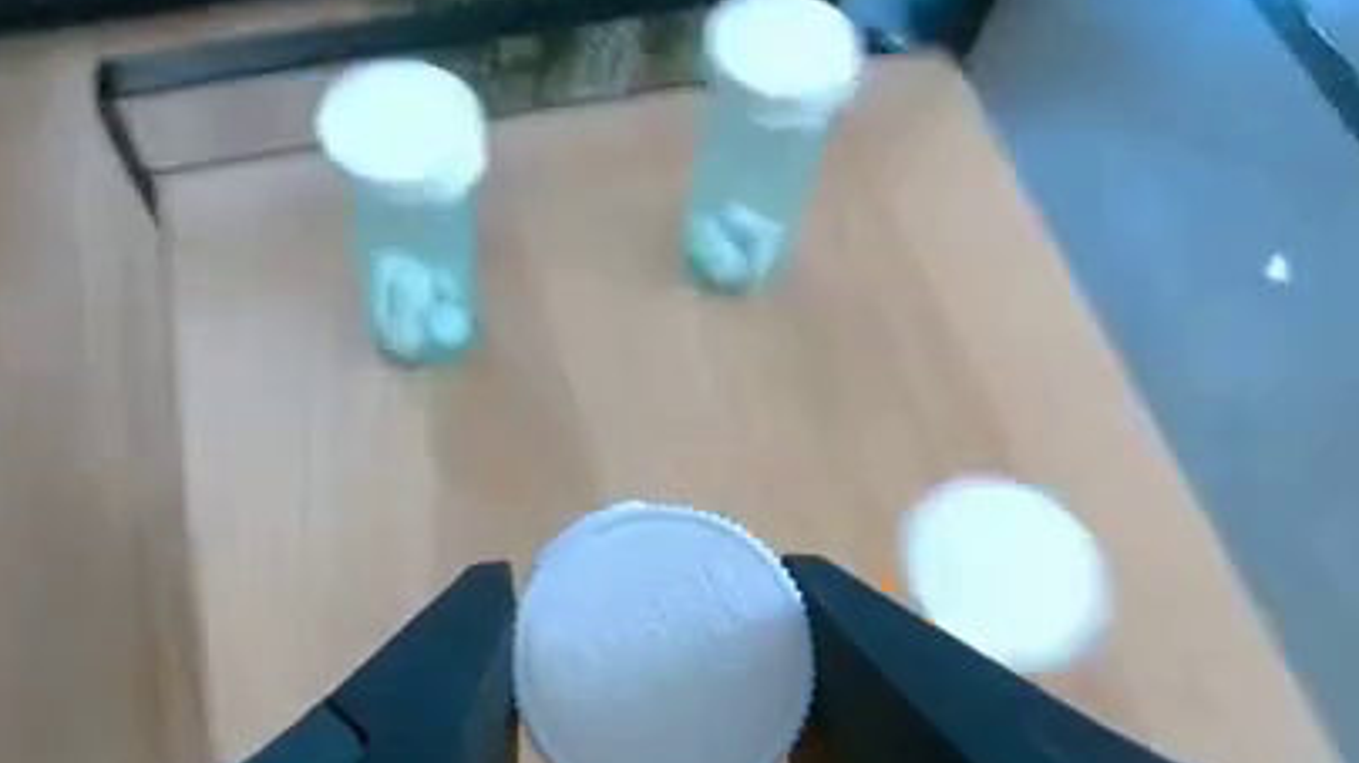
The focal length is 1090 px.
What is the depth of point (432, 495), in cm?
21.3
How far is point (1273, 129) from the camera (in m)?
1.608
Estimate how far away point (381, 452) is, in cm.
21.7
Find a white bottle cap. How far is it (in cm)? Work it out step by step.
Pixel: (782, 42)
Endpoints: (708, 57), (862, 57)
Apparent size = 862 − 708 = 154 px
Real size ≈ 2.7 cm
Distance from the camera = focal length × real size ÷ apparent size = 1090 × 2.7 ÷ 154 = 19.1 cm
